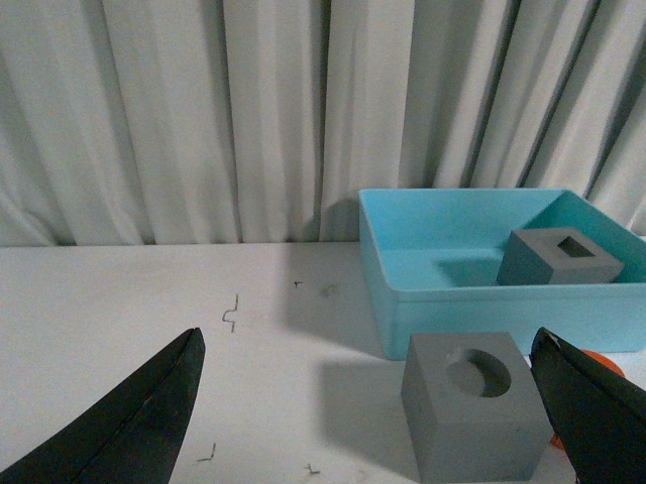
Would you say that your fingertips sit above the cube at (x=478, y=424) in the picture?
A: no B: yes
B
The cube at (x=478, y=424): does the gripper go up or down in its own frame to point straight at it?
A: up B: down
B
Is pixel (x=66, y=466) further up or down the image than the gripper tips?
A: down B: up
A
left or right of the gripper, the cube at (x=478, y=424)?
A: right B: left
A
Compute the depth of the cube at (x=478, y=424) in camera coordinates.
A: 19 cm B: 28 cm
B
